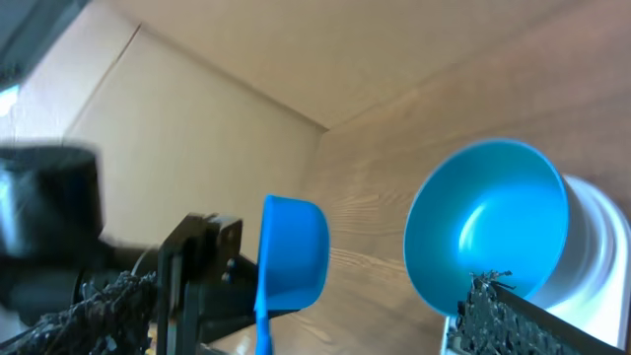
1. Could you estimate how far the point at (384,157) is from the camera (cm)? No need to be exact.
67 cm
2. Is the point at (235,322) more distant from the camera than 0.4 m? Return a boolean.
false
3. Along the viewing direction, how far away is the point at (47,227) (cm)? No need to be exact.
20 cm
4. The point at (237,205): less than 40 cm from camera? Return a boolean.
false
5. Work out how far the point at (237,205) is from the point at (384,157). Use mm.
493 mm
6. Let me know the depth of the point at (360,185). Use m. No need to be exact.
0.72 m
